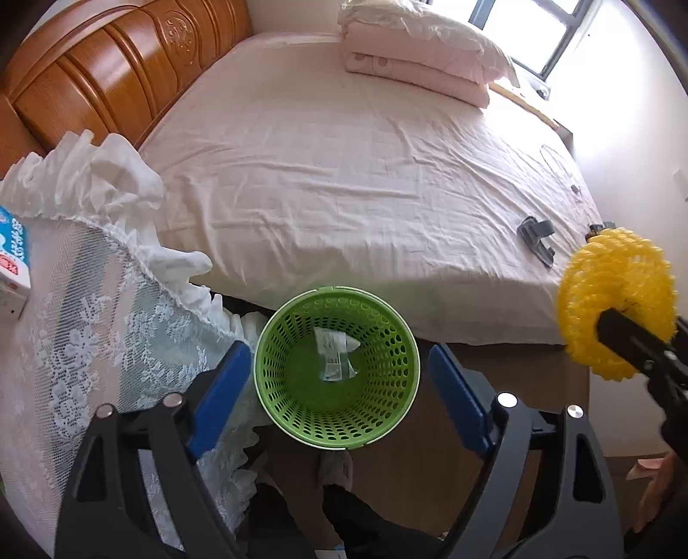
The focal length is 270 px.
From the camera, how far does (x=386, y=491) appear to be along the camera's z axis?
73.8 centimetres

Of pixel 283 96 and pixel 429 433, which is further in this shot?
pixel 429 433

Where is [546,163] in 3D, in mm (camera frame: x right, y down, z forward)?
(943, -533, 840)

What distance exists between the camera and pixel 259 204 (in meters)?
0.519

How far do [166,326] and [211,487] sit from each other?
35.2 centimetres

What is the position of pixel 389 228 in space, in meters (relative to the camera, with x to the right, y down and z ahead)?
(0.104, -0.106, 0.535)

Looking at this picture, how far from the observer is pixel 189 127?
590 millimetres

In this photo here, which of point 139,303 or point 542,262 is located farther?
point 542,262

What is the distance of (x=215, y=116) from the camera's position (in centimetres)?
61.9

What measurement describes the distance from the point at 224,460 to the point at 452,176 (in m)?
0.880

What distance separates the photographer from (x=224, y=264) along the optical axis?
0.482m

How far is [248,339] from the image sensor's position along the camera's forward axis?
18.47 inches

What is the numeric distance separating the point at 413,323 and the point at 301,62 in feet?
3.477

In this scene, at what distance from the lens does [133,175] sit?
17.0 cm

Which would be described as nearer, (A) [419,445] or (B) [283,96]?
(B) [283,96]

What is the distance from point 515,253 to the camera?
1.865 ft

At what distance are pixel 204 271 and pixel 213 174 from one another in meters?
0.349

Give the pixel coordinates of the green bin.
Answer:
(297, 413)
